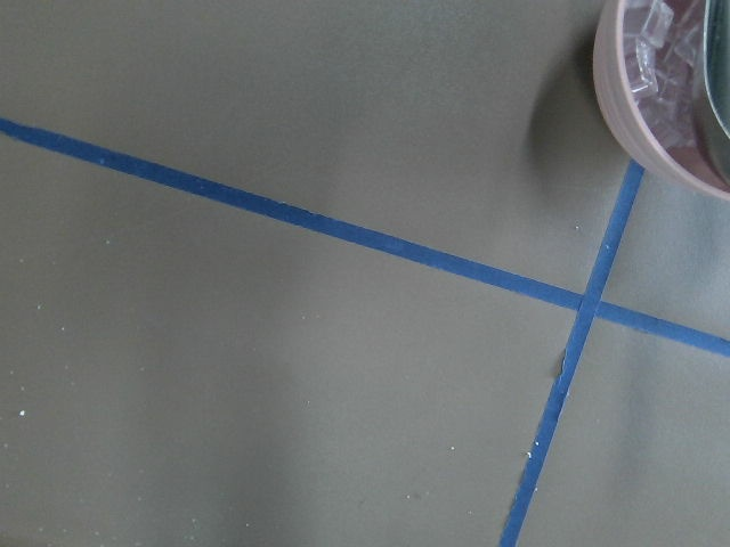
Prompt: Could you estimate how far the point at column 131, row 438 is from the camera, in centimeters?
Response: 30.1 centimeters.

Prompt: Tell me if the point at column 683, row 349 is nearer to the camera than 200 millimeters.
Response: Nope.

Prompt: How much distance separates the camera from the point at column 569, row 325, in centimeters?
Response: 30.8 centimeters.

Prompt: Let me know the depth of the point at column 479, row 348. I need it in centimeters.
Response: 30.7 centimeters.

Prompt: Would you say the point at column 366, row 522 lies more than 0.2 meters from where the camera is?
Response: Yep.

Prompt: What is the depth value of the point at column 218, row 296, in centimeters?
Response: 29.7 centimeters.

